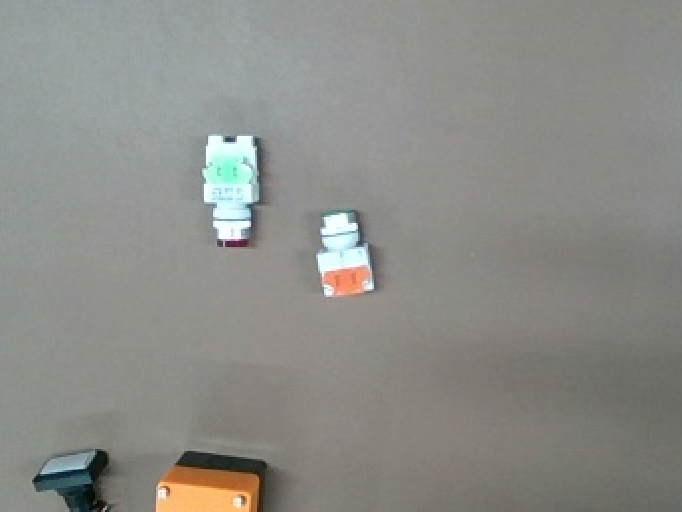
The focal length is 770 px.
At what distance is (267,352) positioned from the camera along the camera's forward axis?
619 millimetres

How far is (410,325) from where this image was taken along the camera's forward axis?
0.60m

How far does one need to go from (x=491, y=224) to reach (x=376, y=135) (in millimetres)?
111

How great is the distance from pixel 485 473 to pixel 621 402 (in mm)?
124

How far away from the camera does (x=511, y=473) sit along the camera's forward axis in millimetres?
612

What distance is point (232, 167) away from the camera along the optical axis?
22.74 inches

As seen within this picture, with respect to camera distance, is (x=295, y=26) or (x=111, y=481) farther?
(x=111, y=481)

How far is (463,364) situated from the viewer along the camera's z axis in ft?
1.98

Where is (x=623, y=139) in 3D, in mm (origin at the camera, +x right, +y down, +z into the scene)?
(213, -88, 568)

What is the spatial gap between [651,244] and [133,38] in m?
0.43

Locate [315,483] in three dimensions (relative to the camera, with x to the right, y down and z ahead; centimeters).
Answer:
(-2.1, 18.8, 63.0)

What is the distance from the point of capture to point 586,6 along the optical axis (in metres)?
0.56

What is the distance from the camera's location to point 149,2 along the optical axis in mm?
591

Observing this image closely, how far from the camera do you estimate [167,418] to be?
636 millimetres

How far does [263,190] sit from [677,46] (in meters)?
0.33

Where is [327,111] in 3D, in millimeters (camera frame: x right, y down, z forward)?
(-10, -109, 589)

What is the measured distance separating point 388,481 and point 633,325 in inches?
9.21

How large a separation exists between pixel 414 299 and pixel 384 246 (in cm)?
4.8

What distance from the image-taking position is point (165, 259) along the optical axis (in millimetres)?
618

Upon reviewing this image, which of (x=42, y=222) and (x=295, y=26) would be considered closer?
(x=295, y=26)
